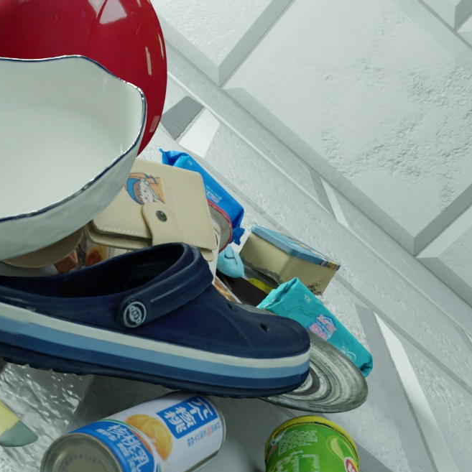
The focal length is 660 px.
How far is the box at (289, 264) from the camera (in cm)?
93.7
